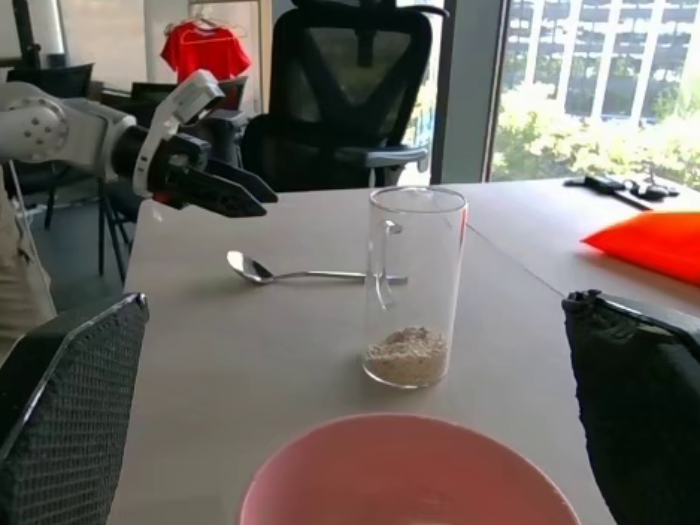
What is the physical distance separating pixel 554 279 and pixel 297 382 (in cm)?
29.6

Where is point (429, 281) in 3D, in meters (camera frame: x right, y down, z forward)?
(0.055, 0.014, 0.409)

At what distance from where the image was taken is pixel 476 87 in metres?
1.200

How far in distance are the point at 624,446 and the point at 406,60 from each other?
3.394 feet

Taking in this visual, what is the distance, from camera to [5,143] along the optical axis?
44.7cm

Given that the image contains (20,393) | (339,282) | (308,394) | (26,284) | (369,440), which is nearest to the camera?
(20,393)

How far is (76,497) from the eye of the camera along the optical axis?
67 millimetres

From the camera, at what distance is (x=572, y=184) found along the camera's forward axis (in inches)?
36.13

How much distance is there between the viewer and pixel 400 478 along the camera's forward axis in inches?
11.77

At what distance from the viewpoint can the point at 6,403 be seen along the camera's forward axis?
6.0cm

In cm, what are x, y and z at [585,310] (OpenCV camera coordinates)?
(3.7, 0.8, 9.5)

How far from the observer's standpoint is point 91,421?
0.237 ft

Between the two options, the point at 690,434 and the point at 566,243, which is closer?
the point at 690,434

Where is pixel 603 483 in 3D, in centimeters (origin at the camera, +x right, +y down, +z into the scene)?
(3.7, 3.2, 8.7)

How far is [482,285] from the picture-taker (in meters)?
0.568

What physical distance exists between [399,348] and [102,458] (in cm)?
35.6

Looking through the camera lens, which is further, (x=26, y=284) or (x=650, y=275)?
(x=26, y=284)

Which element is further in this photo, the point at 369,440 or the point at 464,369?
the point at 464,369

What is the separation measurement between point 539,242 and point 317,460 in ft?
1.510

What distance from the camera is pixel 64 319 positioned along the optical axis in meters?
0.078

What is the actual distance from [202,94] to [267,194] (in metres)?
0.103

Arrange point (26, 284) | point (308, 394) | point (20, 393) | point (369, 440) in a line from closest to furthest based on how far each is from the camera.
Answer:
1. point (20, 393)
2. point (369, 440)
3. point (308, 394)
4. point (26, 284)
